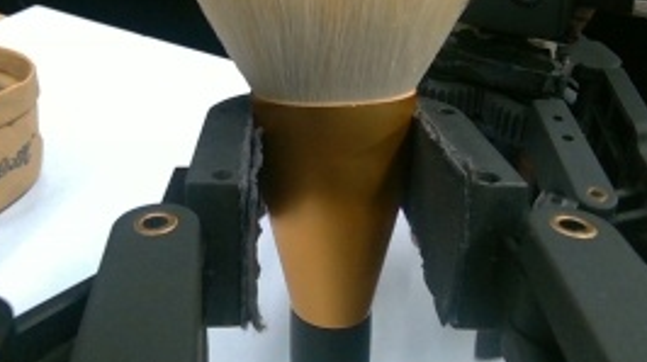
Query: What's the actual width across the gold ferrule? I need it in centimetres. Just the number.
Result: 2.2
